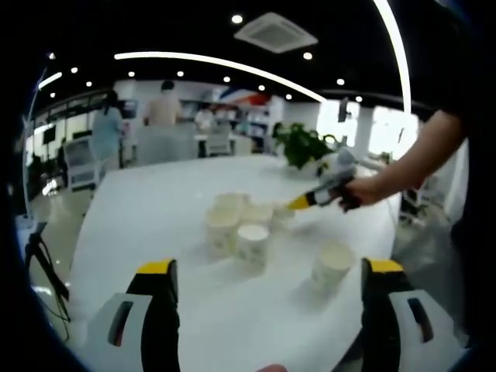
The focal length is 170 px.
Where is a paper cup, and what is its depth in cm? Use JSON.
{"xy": [252, 244], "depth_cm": 25.5}
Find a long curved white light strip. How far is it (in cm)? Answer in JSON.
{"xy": [215, 62], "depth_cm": 270.9}
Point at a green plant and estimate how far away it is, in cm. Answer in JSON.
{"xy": [304, 146], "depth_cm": 81.7}
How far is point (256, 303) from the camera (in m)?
0.22
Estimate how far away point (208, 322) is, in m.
0.17
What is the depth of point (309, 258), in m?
0.33
